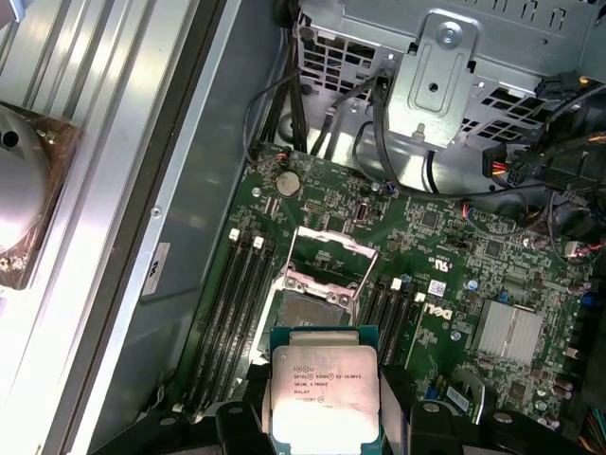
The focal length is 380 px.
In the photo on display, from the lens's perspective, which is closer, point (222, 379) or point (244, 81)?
point (244, 81)

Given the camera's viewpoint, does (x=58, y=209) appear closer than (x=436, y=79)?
No

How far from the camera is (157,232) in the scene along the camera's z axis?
169mm

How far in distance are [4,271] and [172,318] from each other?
0.603ft

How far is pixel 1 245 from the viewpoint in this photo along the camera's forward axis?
0.320 metres

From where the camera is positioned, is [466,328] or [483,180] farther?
[483,180]

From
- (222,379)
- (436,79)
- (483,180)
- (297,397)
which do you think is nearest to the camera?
(297,397)

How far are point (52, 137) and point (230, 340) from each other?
241 millimetres

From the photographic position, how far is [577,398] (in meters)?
0.296

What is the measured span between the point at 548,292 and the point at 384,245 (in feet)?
0.464

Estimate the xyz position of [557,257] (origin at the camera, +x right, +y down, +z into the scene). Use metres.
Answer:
(0.214, 0.021, 0.311)

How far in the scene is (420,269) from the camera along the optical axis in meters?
0.313

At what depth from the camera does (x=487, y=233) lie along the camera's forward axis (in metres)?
0.313

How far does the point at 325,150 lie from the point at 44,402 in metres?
0.336

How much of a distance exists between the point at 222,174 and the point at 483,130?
218 mm

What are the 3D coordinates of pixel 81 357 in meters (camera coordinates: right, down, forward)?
(-0.098, 0.056, 0.164)

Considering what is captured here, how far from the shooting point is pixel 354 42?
249 mm

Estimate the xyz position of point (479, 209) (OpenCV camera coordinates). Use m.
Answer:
(0.151, -0.020, 0.318)

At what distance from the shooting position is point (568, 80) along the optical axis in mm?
225

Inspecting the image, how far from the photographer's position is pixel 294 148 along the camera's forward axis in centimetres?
33.6

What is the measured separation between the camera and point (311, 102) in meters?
0.341

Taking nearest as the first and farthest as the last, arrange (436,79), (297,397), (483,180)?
(297,397), (436,79), (483,180)

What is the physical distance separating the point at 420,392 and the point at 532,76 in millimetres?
249
